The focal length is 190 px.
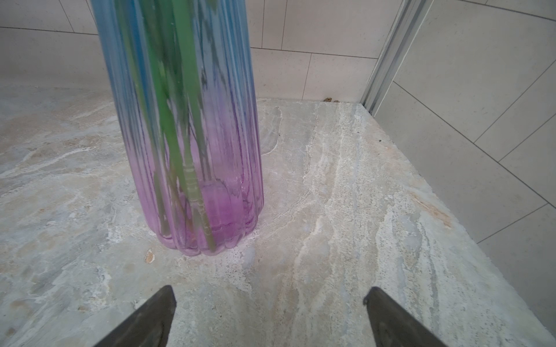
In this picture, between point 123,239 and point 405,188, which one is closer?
point 123,239

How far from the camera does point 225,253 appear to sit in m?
0.186

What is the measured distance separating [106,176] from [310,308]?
266 millimetres

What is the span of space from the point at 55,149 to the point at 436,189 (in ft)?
1.785

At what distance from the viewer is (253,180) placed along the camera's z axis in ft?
0.543

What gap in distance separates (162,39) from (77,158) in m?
0.264

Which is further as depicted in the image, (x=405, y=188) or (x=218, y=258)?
(x=405, y=188)

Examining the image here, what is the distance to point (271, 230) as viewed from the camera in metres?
0.207

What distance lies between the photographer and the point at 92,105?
1.104 ft

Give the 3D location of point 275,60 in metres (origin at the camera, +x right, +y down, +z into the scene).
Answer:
(0.009, -0.222, 0.383)

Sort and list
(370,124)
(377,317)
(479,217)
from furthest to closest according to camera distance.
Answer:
(370,124) > (479,217) > (377,317)

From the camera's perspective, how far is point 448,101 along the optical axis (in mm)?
290

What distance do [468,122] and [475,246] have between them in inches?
6.04

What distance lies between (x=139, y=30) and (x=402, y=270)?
256 millimetres

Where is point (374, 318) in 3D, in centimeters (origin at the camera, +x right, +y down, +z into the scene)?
(4.4, 5.5, 8.3)

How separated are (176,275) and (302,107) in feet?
1.111

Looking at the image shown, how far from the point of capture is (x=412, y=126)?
0.343m

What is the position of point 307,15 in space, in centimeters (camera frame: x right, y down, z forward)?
(6.5, -27.5, 34.7)

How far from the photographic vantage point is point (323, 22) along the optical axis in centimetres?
35.8

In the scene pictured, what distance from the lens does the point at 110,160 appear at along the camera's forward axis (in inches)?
10.05

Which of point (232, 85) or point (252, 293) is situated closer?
point (232, 85)

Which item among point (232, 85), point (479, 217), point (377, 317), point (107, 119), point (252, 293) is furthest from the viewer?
point (107, 119)

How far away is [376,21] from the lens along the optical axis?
36.0 cm
